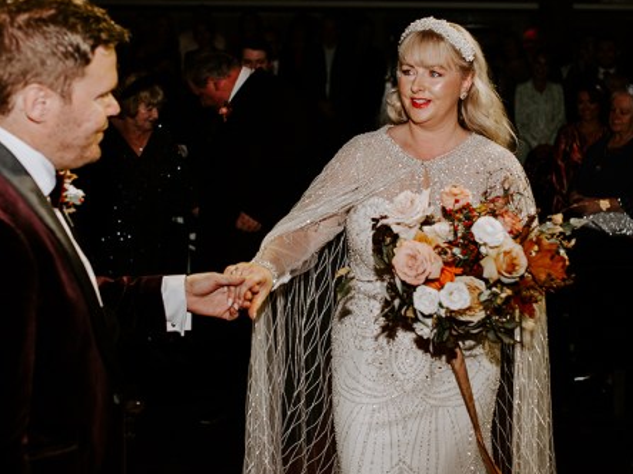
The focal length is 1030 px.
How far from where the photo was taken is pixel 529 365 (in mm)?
3333

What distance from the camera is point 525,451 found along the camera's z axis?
3.36 metres

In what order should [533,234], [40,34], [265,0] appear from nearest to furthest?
1. [40,34]
2. [533,234]
3. [265,0]

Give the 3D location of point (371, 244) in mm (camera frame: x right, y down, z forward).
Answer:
(171, 22, 3227)

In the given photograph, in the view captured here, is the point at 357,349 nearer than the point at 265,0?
Yes

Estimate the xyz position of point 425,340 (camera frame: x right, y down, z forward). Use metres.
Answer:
(0.33, 0.32, 3.17)

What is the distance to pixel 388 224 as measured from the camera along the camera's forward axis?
2.77m

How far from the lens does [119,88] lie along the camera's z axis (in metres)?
5.59

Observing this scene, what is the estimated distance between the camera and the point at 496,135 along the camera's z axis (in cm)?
346

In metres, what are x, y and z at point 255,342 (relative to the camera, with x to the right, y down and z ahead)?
(-0.20, 0.35, 3.43)

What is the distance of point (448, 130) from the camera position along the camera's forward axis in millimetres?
3384

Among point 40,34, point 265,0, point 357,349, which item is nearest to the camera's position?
point 40,34

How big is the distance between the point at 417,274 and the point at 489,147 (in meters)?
0.84

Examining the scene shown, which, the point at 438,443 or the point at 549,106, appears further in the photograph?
the point at 549,106

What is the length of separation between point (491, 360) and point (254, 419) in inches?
31.8

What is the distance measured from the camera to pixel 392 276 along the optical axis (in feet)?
9.26

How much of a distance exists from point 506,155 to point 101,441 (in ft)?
6.40

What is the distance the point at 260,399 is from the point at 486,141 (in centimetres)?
113

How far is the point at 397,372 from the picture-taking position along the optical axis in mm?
3206

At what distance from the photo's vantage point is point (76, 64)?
1.76 m

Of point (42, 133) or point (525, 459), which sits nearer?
point (42, 133)

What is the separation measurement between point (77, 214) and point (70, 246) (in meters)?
3.51

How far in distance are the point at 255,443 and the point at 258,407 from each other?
0.12 m
